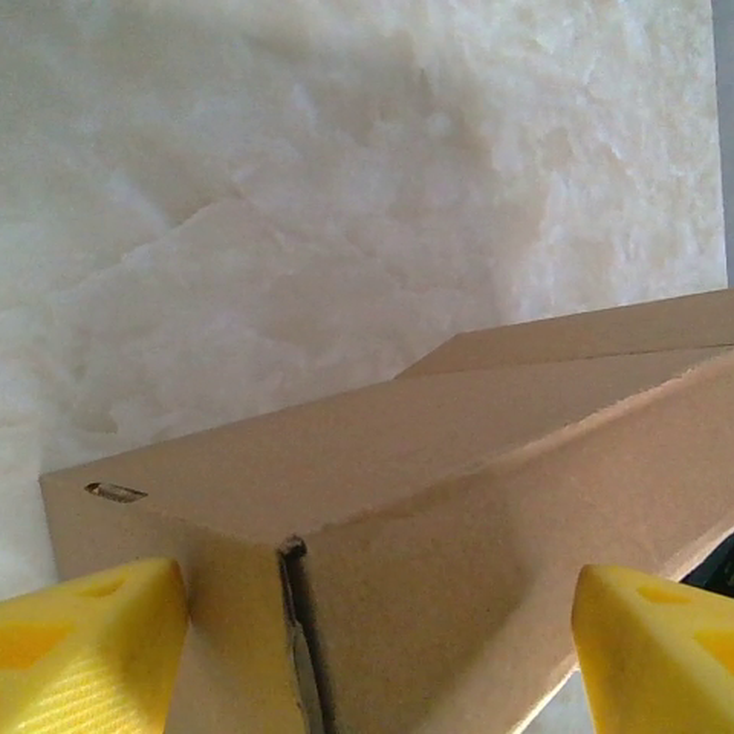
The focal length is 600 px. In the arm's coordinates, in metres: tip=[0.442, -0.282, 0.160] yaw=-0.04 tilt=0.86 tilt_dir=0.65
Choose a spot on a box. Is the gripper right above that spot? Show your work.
Box: pixel (383, 542)
Where the gripper would land: (380, 591)
Offset right in the image ≈ -0.007 m
Offset up in the image ≈ 0.010 m
Image right, in the arm's axes = (cos(yaw), sin(yaw)) = (cos(-0.04), sin(-0.04)) = (0.999, -0.040)
Image up, in the arm's axes = (-sin(yaw), cos(yaw)) = (0.040, 0.999)
Move = offset right × image right + offset up × image up = -0.007 × (0.999, -0.040) + 0.010 × (0.040, 0.999) = (-0.007, 0.010) m
Target = tip + move = (0.442, -0.282) + (-0.007, 0.010) = (0.435, -0.272) m
Distance to move = √((-0.007)² + 0.010²) = 0.012 m
Lined up (within 0.02 m)? 0.012 < 0.02, so yes
